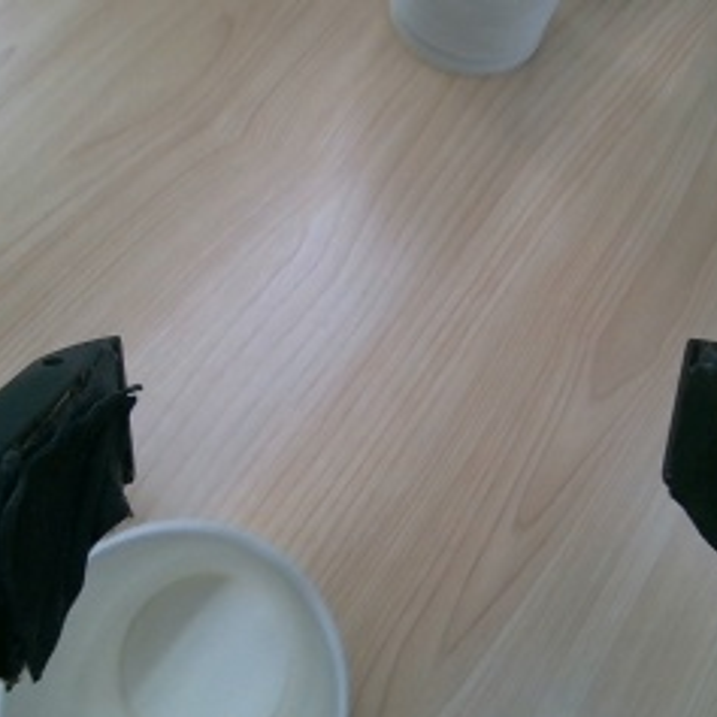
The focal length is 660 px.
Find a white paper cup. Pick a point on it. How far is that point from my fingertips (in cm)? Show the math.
Where the fingertips would meet: pixel (388, 406), depth: about 11.4 cm
White paper cup: pixel (476, 37), depth: about 27.7 cm
Forward = object depth - fingertip depth = 27.7 - 11.4 = 16.3 cm
Right of the fingertips: about 5.1 cm
Down from the fingertips: about -14.5 cm
Straight-line distance = sqrt(forward^2 + right^2 + down^2) = sqrt(16.3^2 + 5.1^2 + (-14.5)^2) = 22.4 cm
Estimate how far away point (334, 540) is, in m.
0.224
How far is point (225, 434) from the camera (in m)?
0.233
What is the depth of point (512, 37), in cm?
28.0
